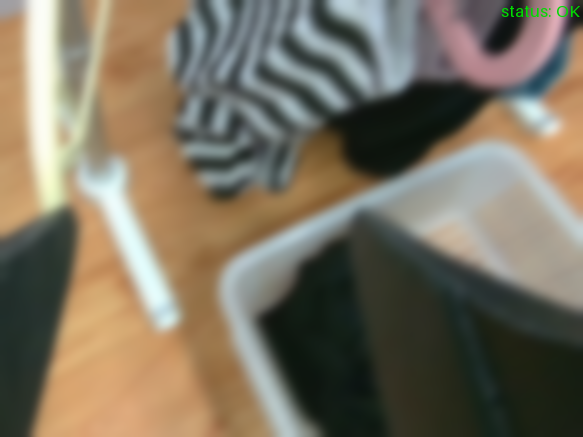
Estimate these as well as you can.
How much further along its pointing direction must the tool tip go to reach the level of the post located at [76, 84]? About 236 millimetres.
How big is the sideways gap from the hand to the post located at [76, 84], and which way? Close to 115 millimetres left.
